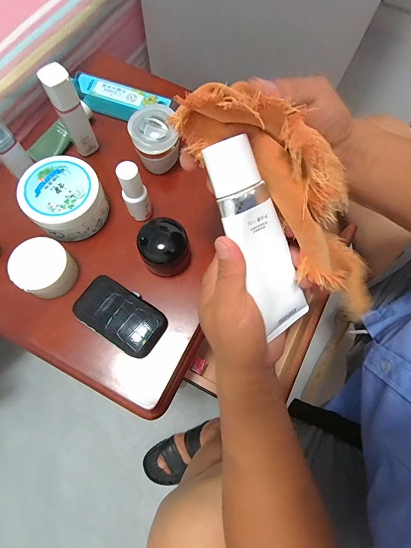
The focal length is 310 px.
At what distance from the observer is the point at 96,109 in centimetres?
47.8

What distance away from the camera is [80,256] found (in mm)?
407

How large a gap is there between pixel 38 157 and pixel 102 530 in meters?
0.802

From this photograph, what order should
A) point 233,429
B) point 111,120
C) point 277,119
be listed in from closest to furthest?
point 277,119, point 233,429, point 111,120

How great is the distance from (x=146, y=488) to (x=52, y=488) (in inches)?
8.79

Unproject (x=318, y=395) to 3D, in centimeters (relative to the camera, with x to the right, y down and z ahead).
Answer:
(27.3, 29.1, 73.9)

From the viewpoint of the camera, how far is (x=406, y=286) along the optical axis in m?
0.500

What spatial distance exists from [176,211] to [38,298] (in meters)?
0.211

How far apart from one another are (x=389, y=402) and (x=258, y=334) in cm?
17.4

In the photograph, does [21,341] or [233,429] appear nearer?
[233,429]

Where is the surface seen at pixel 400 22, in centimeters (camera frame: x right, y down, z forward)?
(76.8, -99.3, 121.4)

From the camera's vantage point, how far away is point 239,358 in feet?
0.803

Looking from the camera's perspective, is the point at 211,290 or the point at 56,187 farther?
the point at 56,187

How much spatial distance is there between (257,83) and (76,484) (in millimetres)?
894

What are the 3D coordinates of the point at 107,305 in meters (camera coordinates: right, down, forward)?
(-0.117, 0.037, 0.368)

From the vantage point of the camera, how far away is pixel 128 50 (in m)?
0.643

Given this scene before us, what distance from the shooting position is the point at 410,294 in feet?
1.606

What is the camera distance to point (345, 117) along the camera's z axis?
10.14 inches

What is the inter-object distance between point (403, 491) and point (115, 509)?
710 mm

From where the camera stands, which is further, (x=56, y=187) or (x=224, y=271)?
(x=56, y=187)

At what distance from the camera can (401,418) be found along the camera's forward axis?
29.4cm

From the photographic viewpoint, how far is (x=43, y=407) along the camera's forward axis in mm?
780

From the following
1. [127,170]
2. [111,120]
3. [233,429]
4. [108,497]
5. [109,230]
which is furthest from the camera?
[108,497]
